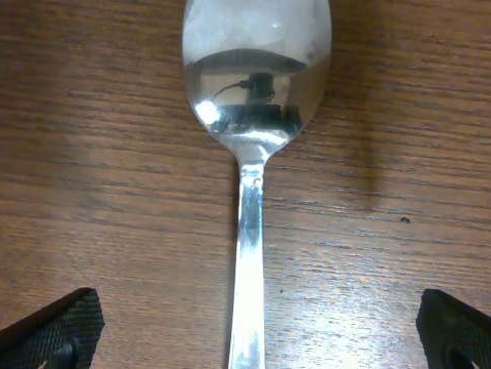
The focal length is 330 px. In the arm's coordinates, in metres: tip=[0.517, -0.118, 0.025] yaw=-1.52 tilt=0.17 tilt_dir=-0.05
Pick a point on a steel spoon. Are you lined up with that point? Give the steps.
Steel spoon: pixel (251, 195)
Going straight down, the gripper lands at: (254, 259)
Error right in the image: about -0.001 m
Error up in the image: about 0.025 m
Image right, in the arm's axes = (cos(yaw), sin(yaw)) = (cos(-1.52), sin(-1.52)) = (0.051, -0.999)
Image up, in the arm's axes = (-sin(yaw), cos(yaw)) = (0.999, 0.051)
Move = error right * image right + error up * image up = -0.001 * (0.051, -0.999) + 0.025 * (0.999, 0.051) = (0.025, 0.002) m
New position = tip + move = (0.517, -0.118) + (0.025, 0.002) = (0.542, -0.116) m
Distance to move = sqrt(0.025^2 + 0.002^2) = 0.025 m
Lined up (within 0.02 m)? 0.025 >= 0.02, so no
